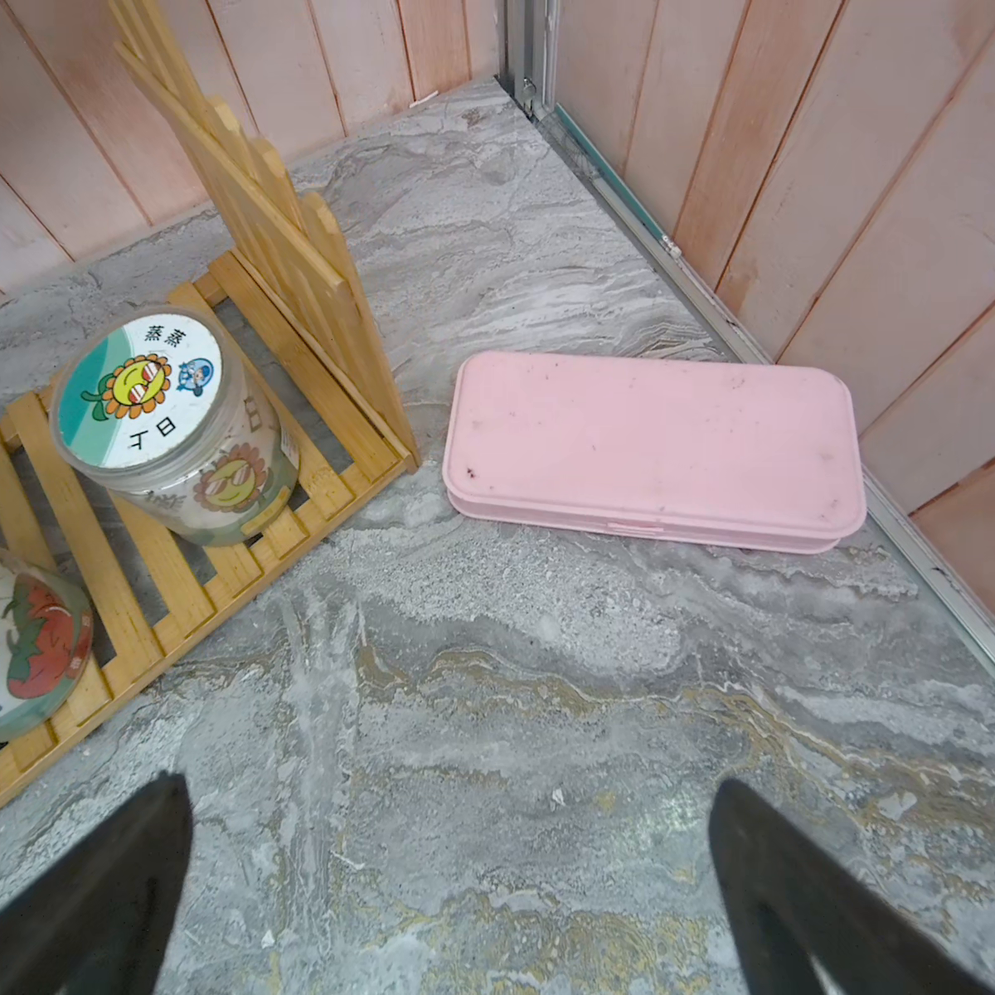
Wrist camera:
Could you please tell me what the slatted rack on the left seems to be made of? It seems to be made of wood or bamboo.
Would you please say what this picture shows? The picture shows a closed pink case on a grey marbled surface, beside a slatted rack holding two decorated tubs.
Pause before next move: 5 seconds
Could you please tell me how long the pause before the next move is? The pause before the next move is 5 seconds.
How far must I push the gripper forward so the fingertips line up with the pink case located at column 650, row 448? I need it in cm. 20 centimetres
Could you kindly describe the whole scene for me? A grey, marble-patterned surface sits in a corner between walls that look like pinkish wooden planks. A slatted rack with two cartoon-decorated tubs is on the left, and a closed pink case lies to the right of it. Two dark, blurry gripper fingers reach in from the bottom corners.
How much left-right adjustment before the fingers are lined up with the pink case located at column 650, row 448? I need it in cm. Right by 10 centimetres
